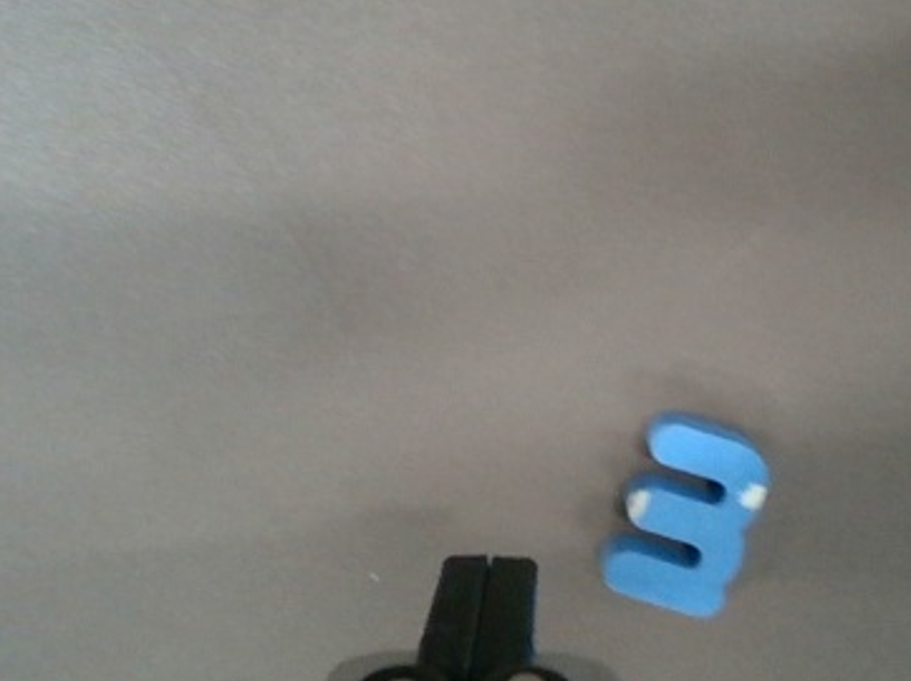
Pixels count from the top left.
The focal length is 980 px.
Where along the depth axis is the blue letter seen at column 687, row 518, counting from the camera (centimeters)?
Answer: 19 cm
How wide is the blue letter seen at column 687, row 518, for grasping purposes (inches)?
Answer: 1 in
